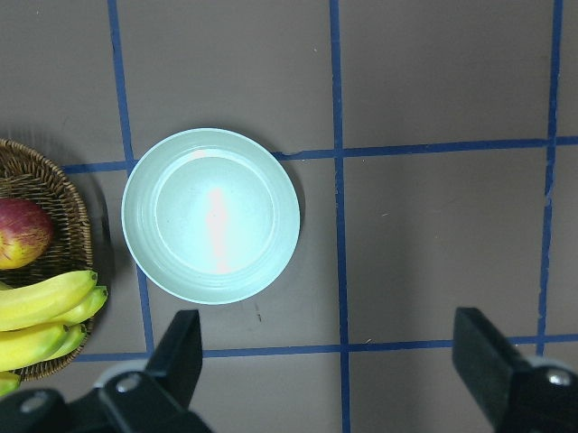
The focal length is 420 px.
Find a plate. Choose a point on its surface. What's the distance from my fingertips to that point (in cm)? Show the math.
Where the fingertips would meet: at (326, 317), depth ≈ 15.9 cm
Plate: at (209, 211), depth ≈ 48.4 cm
Forward = object depth - fingertip depth = 48.4 - 15.9 = 32.5 cm
Right of the fingertips ≈ -11.0 cm
Down from the fingertips ≈ -4.2 cm
Total distance = sqrt(forward^2 + right^2 + down^2) = sqrt(32.5^2 + (-11.0)^2 + (-4.2)^2) = 34.6 cm
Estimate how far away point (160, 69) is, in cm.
46.4
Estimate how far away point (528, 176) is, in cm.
48.1
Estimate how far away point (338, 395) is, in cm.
52.9
